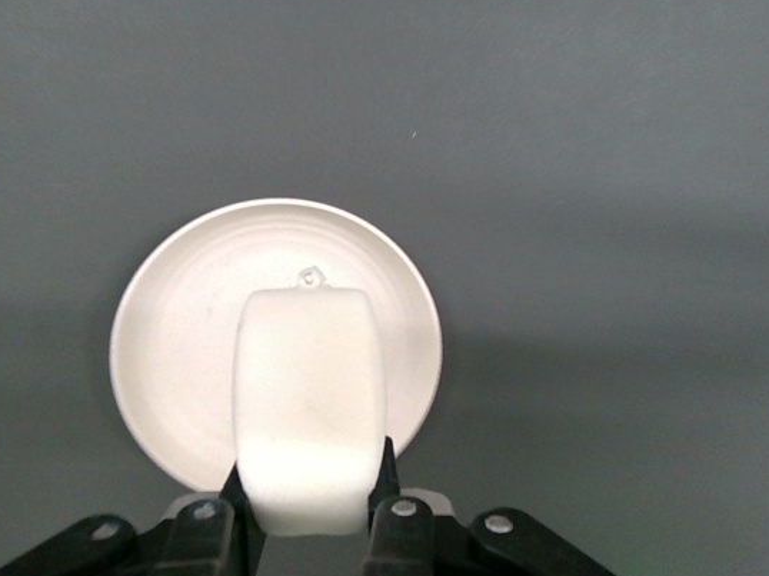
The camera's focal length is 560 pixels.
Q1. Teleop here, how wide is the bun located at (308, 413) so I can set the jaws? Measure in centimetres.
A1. around 3.5 centimetres

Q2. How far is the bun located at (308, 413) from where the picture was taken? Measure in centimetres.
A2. around 12.7 centimetres

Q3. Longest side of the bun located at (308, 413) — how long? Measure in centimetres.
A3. around 6.0 centimetres

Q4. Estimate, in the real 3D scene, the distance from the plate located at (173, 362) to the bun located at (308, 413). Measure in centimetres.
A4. around 23.9 centimetres

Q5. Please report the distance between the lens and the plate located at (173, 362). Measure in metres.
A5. around 0.342 metres

